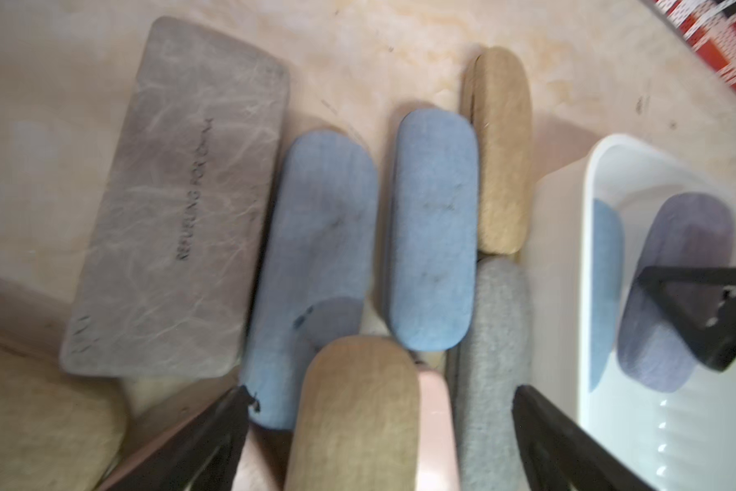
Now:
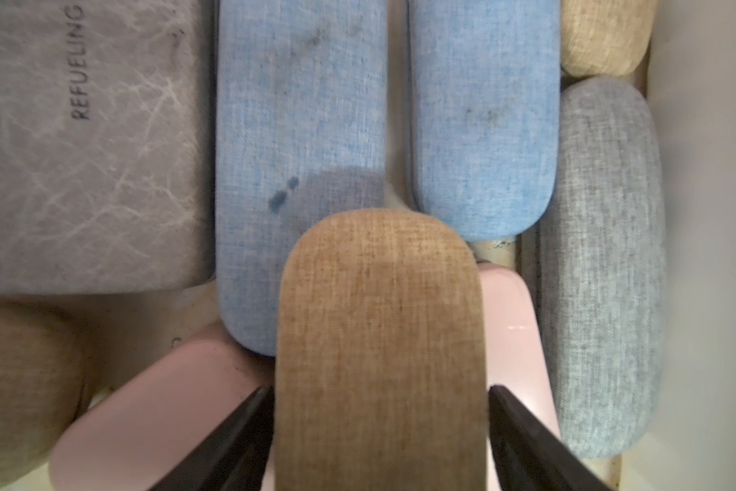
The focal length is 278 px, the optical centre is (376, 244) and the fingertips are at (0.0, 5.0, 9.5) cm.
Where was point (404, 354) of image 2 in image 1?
[376, 436]
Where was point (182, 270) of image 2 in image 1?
[226, 365]
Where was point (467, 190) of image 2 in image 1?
[420, 321]
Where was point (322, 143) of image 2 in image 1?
[330, 284]
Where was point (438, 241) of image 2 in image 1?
[400, 364]
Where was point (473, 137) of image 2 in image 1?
[426, 290]
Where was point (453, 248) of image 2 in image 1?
[408, 369]
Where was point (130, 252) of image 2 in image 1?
[194, 350]
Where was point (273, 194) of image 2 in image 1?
[297, 317]
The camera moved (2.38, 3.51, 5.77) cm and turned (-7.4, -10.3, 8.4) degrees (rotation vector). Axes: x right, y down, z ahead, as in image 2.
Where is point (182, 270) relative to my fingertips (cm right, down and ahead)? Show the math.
In image 1: (226, 365)
Lens distortion: small
Corrected for the turn = (226, 365) rotated by (7.4, 10.3, -8.4) degrees = (305, 332)
Disparity in x = 305 - 182 = 123 px
Pixels from centre = 305 - 376 = -71 px
Depth = (focal length * move right - pixels from centre * move ahead) / disparity = (278 * 2.38 - (-71) * 5.77) / 123 = (661.64 - (-409.67)) / 123 = 1071.31 / 123 = 8.7 cm
Right of the camera = (x - centre x) * depth / focal length = (182 - 376) * 8.7 / 278 = -6.1 cm
Down from the camera = (y - centre y) * depth / focal length = (270 - 244) * 8.7 / 278 = 0.8 cm
Offset = (right, down, depth) - fingertips = (-6.1, 0.8, 8.7) - (0.0, 5.0, 9.5) = (-6.1, -4.2, -0.8) cm
Between the fingers? no
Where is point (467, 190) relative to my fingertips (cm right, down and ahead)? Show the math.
In image 1: (420, 321)
Lens distortion: small, but non-square pixels can throw off triangulation
Depth: about 10.8 cm
Right of the camera = (x - centre x) * depth / focal length = (467 - 376) * 10.8 / 278 = 3.5 cm
Down from the camera = (y - centre y) * depth / focal length = (190 - 244) * 10.8 / 278 = -2.1 cm
Offset = (right, down, depth) - fingertips = (3.5, -2.1, 10.8) - (0.0, 5.0, 9.5) = (3.5, -7.1, 1.3) cm
Between the fingers? no
